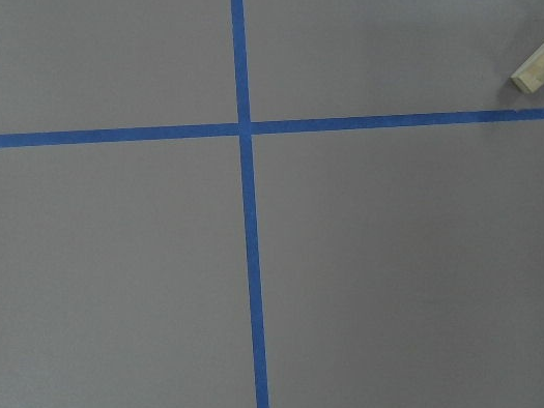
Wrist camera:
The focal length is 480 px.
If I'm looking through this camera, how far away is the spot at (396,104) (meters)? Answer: Approx. 0.404 m.
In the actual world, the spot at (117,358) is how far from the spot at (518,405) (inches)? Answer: Approx. 13.4 in.
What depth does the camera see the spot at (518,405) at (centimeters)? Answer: Approx. 42.9 cm.
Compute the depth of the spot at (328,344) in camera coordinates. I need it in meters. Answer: Approx. 0.402 m.
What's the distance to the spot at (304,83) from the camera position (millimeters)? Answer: Approx. 392 mm.
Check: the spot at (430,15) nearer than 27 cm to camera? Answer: No.
